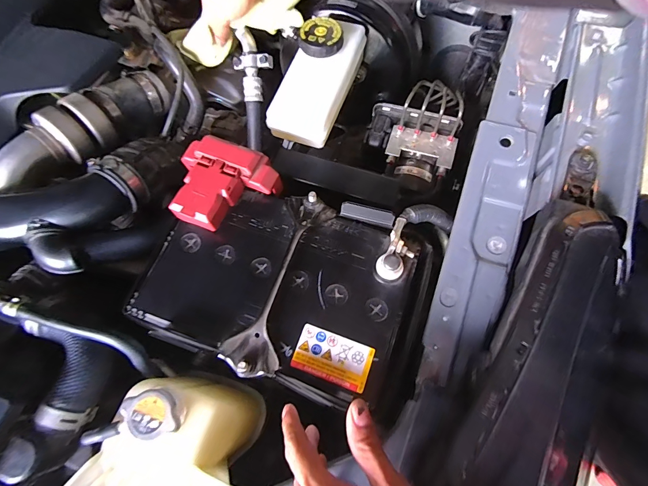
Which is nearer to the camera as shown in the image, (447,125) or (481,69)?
(447,125)

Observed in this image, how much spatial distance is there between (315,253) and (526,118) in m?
0.281

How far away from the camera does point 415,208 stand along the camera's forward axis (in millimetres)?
353

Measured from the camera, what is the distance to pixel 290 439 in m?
0.255

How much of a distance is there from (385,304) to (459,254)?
0.308 feet

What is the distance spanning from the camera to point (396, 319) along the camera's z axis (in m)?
0.327

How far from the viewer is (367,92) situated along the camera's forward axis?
1.845 ft

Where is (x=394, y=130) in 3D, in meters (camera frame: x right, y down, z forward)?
(0.099, -0.158, 0.477)

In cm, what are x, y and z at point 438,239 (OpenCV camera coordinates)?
(14.3, -0.4, 42.7)

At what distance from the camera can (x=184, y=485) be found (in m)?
0.313

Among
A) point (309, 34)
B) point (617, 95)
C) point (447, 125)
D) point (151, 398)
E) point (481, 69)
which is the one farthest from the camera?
point (481, 69)

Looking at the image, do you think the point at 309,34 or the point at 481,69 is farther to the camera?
the point at 481,69

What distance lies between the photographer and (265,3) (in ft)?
1.549

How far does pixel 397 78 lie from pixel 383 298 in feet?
1.274

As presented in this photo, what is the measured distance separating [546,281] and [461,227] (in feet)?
0.348

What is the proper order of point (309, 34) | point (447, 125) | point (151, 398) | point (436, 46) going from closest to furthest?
point (151, 398) → point (309, 34) → point (447, 125) → point (436, 46)

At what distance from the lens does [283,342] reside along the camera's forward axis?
319 mm

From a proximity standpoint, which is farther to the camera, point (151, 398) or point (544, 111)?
point (544, 111)

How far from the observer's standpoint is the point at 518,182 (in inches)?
14.33

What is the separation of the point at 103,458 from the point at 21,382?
0.425 feet

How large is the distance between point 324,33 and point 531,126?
26.9 centimetres

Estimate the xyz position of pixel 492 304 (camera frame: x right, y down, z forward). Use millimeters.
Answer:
(161, 59, 325)

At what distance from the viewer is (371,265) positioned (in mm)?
344
